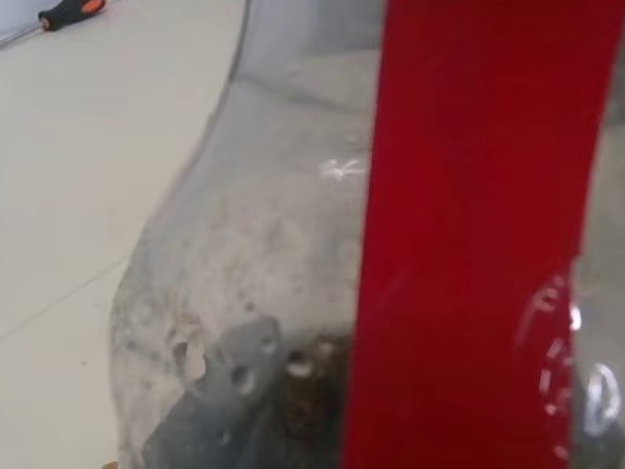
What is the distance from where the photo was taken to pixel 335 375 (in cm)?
11.8

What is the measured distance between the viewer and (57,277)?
0.281m

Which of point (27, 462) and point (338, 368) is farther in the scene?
point (27, 462)

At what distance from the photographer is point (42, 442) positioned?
0.663 feet

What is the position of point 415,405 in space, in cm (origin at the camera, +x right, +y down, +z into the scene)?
(1.7, 2.8, 9.4)

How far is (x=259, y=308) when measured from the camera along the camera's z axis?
0.165 meters

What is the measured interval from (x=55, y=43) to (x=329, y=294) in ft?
1.826

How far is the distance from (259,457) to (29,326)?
0.710 ft

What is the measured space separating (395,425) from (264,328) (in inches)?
2.86

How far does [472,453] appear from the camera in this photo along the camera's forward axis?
0.081m

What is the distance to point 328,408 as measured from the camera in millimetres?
109

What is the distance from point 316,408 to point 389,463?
0.112ft

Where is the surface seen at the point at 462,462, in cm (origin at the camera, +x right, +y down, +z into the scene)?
(2.1, 3.2, 7.9)

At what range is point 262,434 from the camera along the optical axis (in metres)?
0.080

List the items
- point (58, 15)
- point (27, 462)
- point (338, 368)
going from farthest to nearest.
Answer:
point (58, 15) > point (27, 462) > point (338, 368)

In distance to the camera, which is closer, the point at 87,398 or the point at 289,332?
the point at 289,332

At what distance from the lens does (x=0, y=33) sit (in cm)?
64.0
